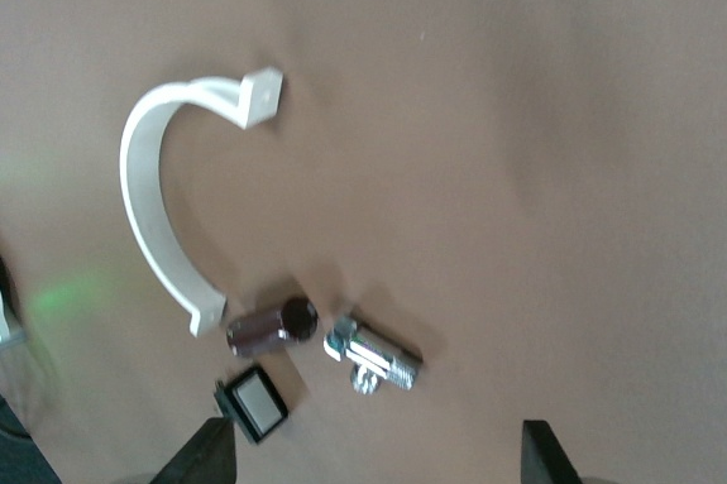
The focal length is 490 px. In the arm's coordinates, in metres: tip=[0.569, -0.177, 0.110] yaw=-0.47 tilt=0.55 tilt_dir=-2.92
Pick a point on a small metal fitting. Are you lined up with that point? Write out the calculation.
Small metal fitting: at (381, 360)
Going straight down, the gripper lands at: (482, 293)
Offset right in the image ≈ -0.056 m
Offset up in the image ≈ -0.050 m
Image right, in the arm's axes = (cos(yaw), sin(yaw)) = (cos(-0.47), sin(-0.47)) = (0.892, -0.453)
Image up, in the arm's axes = (-sin(yaw), cos(yaw)) = (0.453, 0.892)
Move = offset right · image right + offset up · image up = -0.056 · (0.892, -0.453) + (-0.050) · (0.453, 0.892) = (-0.073, -0.019) m
New position = tip + move = (0.569, -0.177) + (-0.073, -0.019) = (0.496, -0.196) m
Distance to move = √((-0.073)² + (-0.019)²) = 0.075 m
Lined up (within 0.02 m)? 0.075 ≥ 0.02, so no
